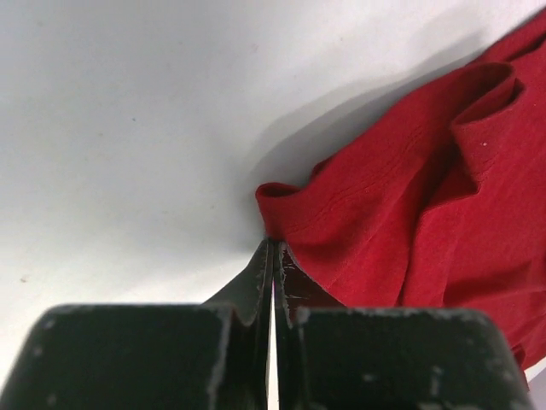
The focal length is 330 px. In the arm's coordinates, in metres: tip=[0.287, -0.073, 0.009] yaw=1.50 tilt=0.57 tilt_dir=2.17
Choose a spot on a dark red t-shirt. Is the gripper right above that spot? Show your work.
Dark red t-shirt: pixel (409, 222)
Going straight down, the gripper lands at: (271, 246)
Gap right in the image: about 0.080 m
Gap up in the image: about -0.007 m, ignoring height (the point only appears above the landing spot because of the viewpoint)
Image right, in the arm's axes = (cos(yaw), sin(yaw)) = (cos(1.50), sin(1.50)) = (0.071, 0.997)
Image up, in the arm's axes = (-sin(yaw), cos(yaw)) = (-0.997, 0.071)
Move = gap right * image right + gap up * image up = 0.080 * (0.071, 0.997) + (-0.007) * (-0.997, 0.071) = (0.013, 0.079) m
Goal = tip + move = (0.287, -0.073) + (0.013, 0.079) = (0.300, 0.006) m
Length of the move = sqrt(0.013^2 + 0.079^2) = 0.080 m
Lined up (within 0.02 m)? 0.080 >= 0.02, so no
